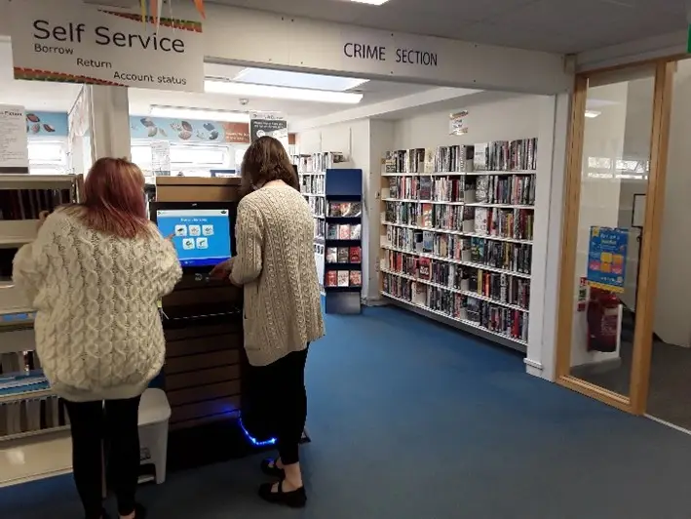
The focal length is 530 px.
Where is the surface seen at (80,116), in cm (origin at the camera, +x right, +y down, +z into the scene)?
(-173, -93, 343)

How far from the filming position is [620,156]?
13.3 ft

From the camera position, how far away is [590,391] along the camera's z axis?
3887 mm

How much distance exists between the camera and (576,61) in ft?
12.7

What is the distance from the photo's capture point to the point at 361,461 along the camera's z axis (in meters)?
2.94

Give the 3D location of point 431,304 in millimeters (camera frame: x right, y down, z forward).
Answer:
(962, 509, 5902)

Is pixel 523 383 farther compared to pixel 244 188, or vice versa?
pixel 523 383

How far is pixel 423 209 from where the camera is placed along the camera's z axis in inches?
236

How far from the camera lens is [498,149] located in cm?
491

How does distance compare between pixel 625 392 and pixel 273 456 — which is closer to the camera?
pixel 273 456

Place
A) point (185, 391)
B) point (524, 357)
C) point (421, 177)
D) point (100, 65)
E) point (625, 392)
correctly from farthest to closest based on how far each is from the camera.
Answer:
point (421, 177) → point (524, 357) → point (625, 392) → point (185, 391) → point (100, 65)

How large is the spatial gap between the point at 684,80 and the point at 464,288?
2.84m

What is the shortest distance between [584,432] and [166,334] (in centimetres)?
260

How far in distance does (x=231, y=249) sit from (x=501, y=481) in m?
1.88

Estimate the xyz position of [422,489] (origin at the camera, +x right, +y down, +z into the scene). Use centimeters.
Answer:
(39, 116, 267)

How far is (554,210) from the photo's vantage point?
160 inches

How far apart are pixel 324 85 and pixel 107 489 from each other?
3.69 m

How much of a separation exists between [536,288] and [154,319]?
319 cm

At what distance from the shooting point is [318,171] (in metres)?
7.72

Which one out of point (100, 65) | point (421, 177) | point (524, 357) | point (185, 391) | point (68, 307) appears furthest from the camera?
point (421, 177)

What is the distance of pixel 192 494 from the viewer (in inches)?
103

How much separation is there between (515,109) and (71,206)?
13.7ft

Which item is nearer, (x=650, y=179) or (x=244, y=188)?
(x=244, y=188)
